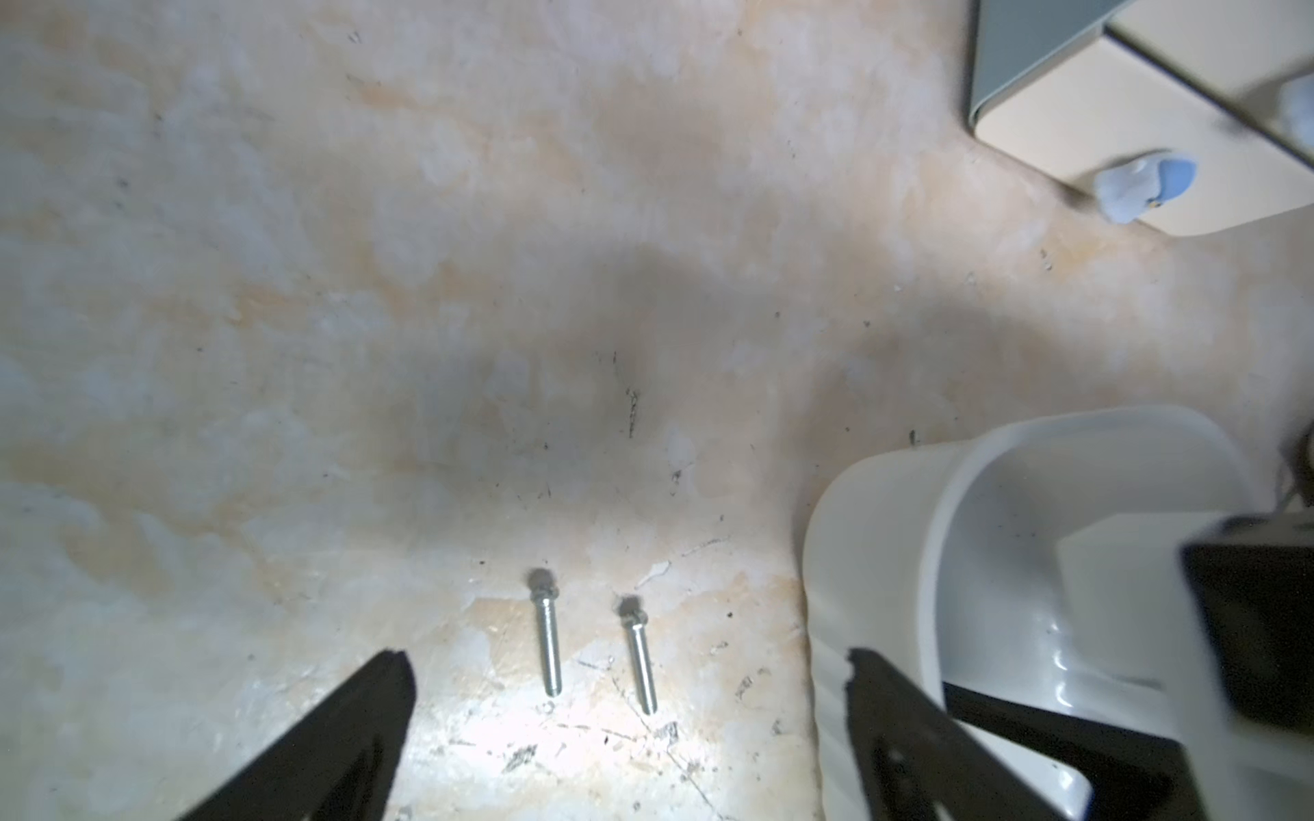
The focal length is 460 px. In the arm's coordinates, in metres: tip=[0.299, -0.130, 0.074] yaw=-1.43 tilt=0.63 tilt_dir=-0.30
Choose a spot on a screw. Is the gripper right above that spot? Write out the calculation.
Screw: pixel (636, 617)
Going straight down, the gripper lands at: (581, 588)
Gap right in the picture: about 0.019 m
Gap up in the picture: about -0.010 m
Picture right, in the arm's axes = (cos(yaw), sin(yaw)) = (cos(-1.43), sin(-1.43)) = (0.140, -0.990)
Picture up, in the arm's axes = (-sin(yaw), cos(yaw)) = (0.990, 0.140)
Move = gap right * picture right + gap up * picture up = 0.019 * (0.140, -0.990) + (-0.010) * (0.990, 0.140) = (-0.007, -0.020) m
Goal = tip + move = (0.299, -0.130) + (-0.007, -0.020) = (0.292, -0.150) m
Distance to move = sqrt((-0.007)^2 + (-0.020)^2) = 0.021 m
Lined up (within 0.02 m)? 0.021 >= 0.02, so no
